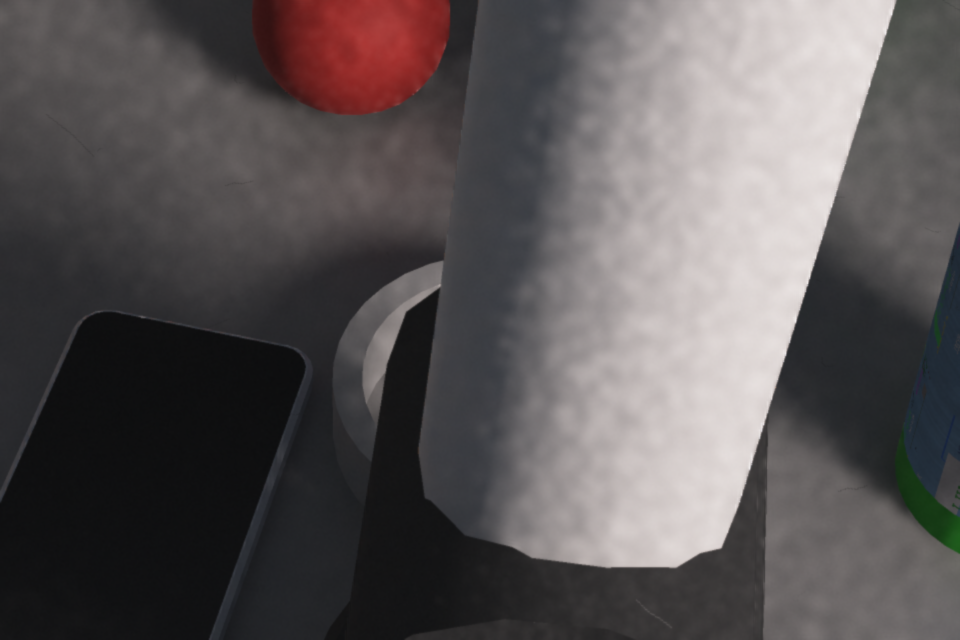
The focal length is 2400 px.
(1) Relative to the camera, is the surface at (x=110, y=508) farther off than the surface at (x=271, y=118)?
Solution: No
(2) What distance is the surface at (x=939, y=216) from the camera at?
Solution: About 75.3 centimetres
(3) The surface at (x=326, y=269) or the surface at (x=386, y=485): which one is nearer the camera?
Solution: The surface at (x=386, y=485)
